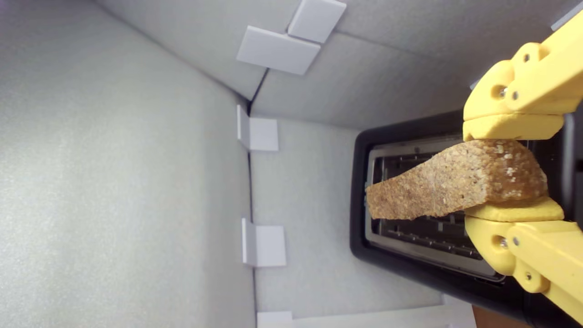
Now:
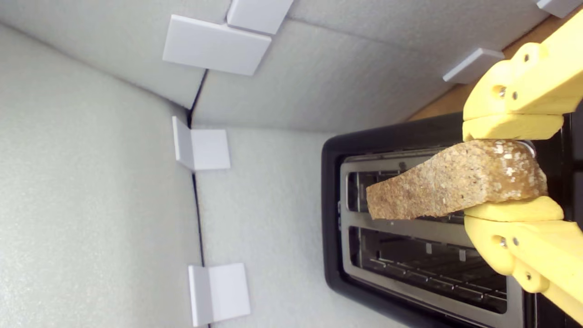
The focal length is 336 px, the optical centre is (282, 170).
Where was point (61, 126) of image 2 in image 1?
[166, 103]
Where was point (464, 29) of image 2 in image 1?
[484, 45]
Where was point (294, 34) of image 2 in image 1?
[339, 43]
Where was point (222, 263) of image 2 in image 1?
[267, 224]
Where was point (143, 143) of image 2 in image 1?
[216, 122]
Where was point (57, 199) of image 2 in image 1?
[164, 151]
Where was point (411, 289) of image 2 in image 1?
[416, 248]
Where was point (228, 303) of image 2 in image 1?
[269, 254]
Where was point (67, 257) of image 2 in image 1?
[169, 190]
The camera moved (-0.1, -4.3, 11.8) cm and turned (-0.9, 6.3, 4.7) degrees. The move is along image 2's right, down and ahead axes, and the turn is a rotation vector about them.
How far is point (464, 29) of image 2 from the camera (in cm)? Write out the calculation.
In image 1: (484, 45)
Lens distortion: small
Without the rotation = (484, 45) rotated by (0.9, -6.3, -4.7) degrees = (427, 32)
Shift in x = 427 - 464 = -37 px
Pixels from centre = 427 - 282 = 145 px
Depth = (focal length * move right - pixels from centre * move ahead) / shift = (336 * (-0.1) - 145 * 11.8) / (-37) = (-33.6 - 1711) / (-37) = -1744.6 / (-37) = 47.2 cm
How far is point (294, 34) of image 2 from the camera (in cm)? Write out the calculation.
In image 1: (339, 43)
Lens distortion: small
Without the rotation = (339, 43) rotated by (0.9, -6.3, -4.7) degrees = (291, 36)
Shift in x = 291 - 294 = -3 px, too small to triangulate
Depth ~ 43.9 cm
